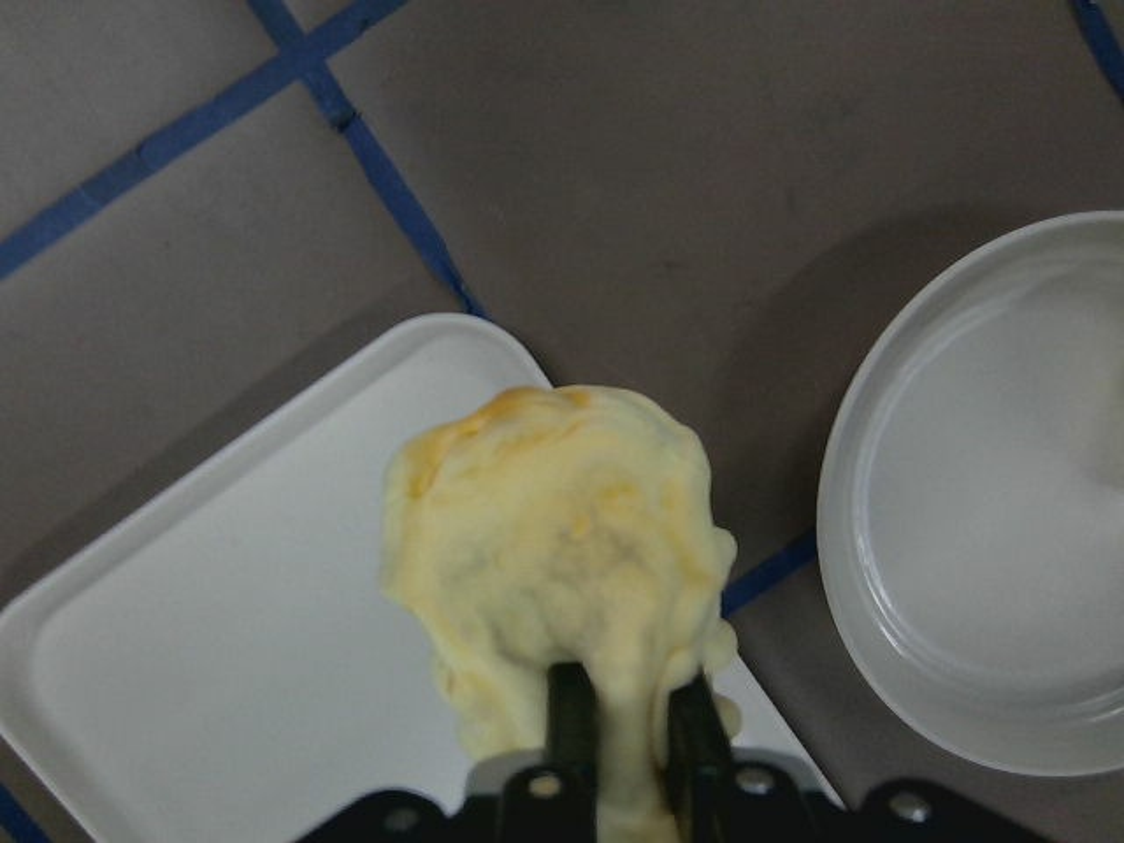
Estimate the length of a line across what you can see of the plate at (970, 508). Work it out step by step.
Physical span: about 17.6 cm
Edges: (970, 253), (970, 759)
Span in the image = 759 - 253 = 506 px
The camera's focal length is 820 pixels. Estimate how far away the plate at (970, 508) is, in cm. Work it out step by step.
Depth = focal length * physical span / span in the image = 820 * 17.6 / 506 = 28.5 cm
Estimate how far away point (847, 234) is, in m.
0.28
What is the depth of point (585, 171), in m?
0.28
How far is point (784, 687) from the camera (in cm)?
30.4
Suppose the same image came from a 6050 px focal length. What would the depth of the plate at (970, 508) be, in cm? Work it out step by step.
Depth = focal length * physical span / span in the image = 6050 * 17.6 / 506 = 210.4 cm
